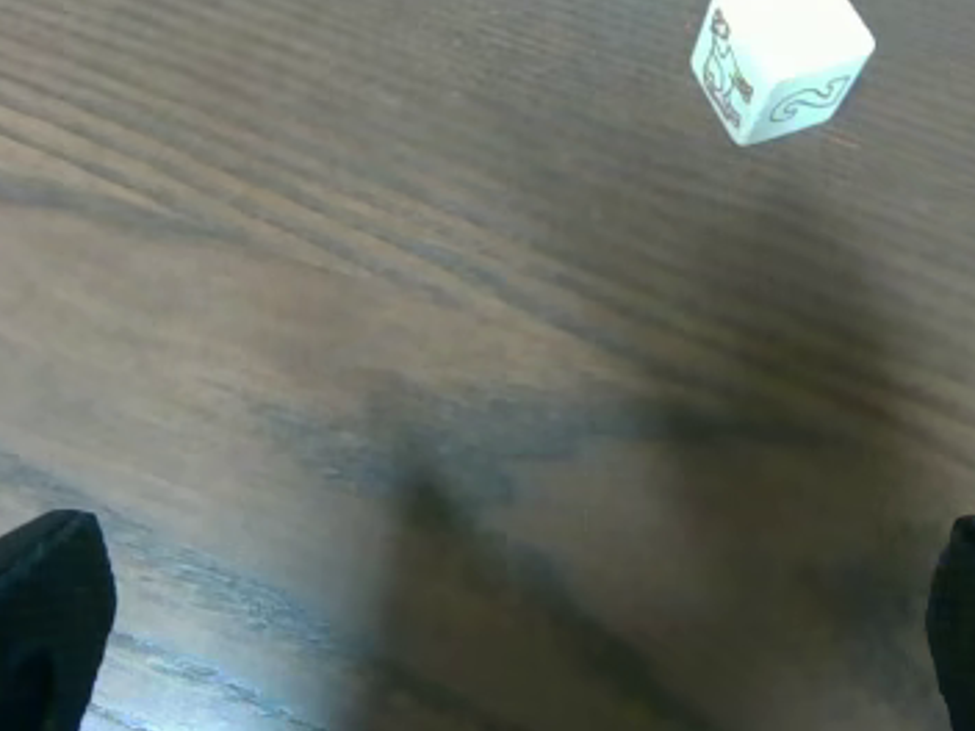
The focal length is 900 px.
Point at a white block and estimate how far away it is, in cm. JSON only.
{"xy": [788, 45], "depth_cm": 20.8}
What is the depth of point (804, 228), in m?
0.221
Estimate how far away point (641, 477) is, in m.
0.192
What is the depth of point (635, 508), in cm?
18.9
